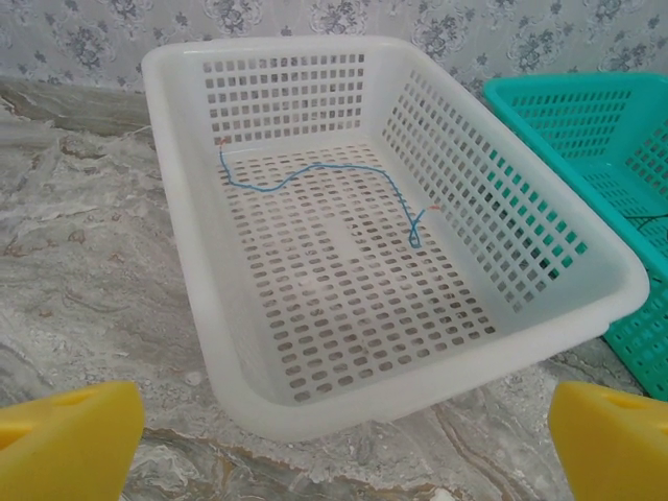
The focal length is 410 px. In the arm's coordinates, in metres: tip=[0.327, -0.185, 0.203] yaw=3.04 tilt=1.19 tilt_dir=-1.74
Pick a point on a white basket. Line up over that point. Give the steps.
White basket: at (335, 326)
Going straight down, the gripper lands: below the picture
Error right in the picture: about 0.022 m
Error up in the picture: about 0.129 m
Picture right, in the arm's axes = (cos(yaw), sin(yaw)) = (cos(3.04), sin(3.04)) = (-0.995, 0.101)
Picture up, in the arm's axes = (-sin(yaw), cos(yaw)) = (-0.101, -0.995)
Move = error right * picture right + error up * picture up = 0.022 * (-0.995, 0.101) + 0.129 * (-0.101, -0.995) = (-0.035, -0.126) m
Target = tip + move = (0.327, -0.185) + (-0.035, -0.126) = (0.292, -0.311) m
Distance to move = sqrt((-0.035)^2 + (-0.126)^2) = 0.131 m
Lined up before the move (within 0.02 m)? 0.131 >= 0.02, so no
